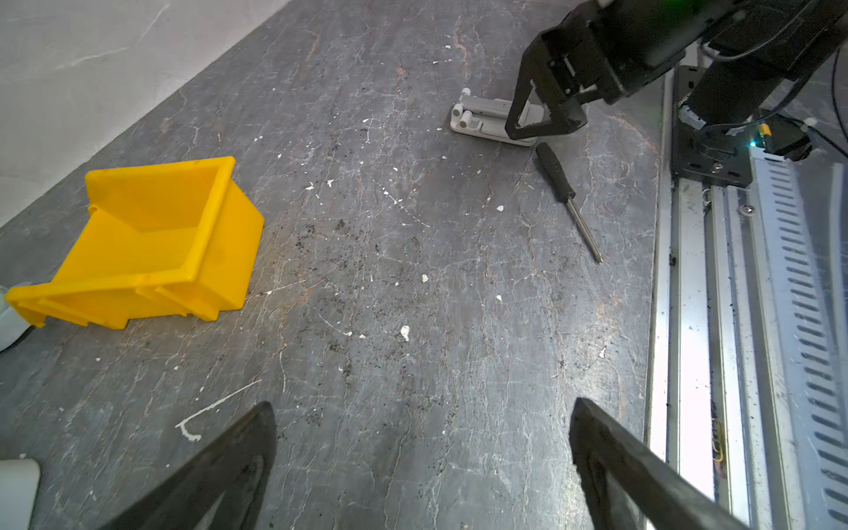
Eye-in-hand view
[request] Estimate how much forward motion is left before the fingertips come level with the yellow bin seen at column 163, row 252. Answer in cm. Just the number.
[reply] 23.1
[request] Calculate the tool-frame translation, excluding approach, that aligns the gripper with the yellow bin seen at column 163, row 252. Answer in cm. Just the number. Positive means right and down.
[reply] (-28.1, 5.8)
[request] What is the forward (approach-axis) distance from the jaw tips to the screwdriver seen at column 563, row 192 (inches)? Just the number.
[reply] 9.6
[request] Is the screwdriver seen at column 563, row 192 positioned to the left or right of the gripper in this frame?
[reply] right
